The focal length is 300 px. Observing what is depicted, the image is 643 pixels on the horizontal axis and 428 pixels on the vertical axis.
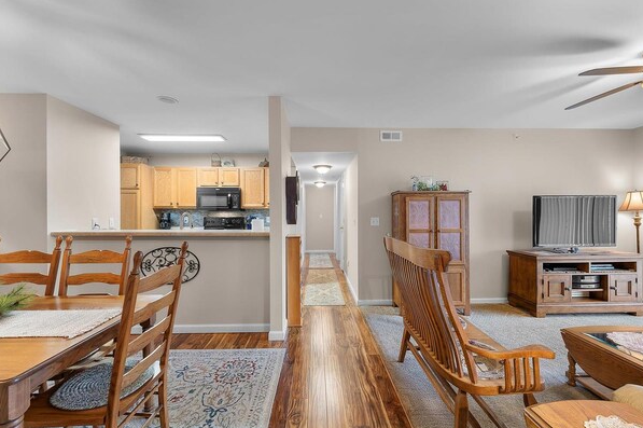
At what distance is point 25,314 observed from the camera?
1.49 m

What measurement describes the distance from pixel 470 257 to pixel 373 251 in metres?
1.36

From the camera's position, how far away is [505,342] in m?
2.86

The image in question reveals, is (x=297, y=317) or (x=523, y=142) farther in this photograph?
(x=523, y=142)

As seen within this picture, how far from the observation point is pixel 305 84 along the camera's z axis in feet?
9.18

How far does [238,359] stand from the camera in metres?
2.58

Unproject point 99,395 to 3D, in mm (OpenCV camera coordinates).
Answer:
(-933, 763, 1262)

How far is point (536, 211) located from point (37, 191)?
5.61 m

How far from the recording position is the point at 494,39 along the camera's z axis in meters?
2.06

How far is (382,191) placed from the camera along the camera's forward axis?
4187 millimetres

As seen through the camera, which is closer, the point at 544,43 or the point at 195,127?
the point at 544,43

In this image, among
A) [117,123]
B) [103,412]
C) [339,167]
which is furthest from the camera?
[339,167]

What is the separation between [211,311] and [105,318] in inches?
72.6

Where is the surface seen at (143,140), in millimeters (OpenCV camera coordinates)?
(-2764, -1139, 4724)

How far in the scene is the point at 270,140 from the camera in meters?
2.98

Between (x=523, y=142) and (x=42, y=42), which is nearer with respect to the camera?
(x=42, y=42)

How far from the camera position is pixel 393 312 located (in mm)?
3806

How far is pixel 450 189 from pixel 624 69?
2305 millimetres

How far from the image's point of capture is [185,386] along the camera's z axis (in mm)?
2184

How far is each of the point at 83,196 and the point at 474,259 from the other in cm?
499

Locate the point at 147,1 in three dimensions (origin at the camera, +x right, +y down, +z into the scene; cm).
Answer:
(-99, -121, 174)

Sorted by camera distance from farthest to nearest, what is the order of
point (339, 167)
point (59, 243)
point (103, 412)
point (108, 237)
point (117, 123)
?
point (339, 167)
point (117, 123)
point (108, 237)
point (59, 243)
point (103, 412)

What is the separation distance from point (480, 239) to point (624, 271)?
159 centimetres
